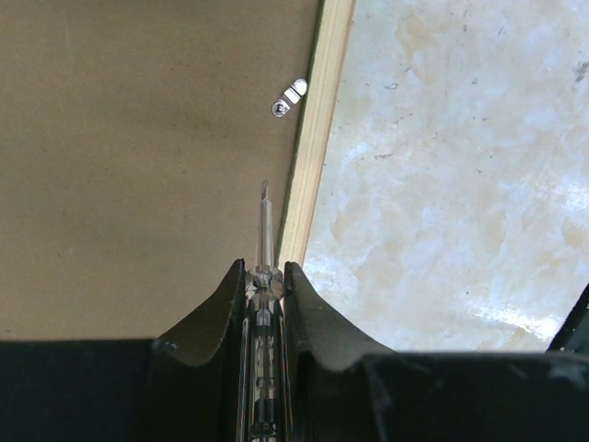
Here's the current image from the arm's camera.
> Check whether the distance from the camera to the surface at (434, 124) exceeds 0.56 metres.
No
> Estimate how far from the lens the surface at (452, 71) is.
About 0.226 metres
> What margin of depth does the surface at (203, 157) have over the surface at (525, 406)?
About 0.186 metres
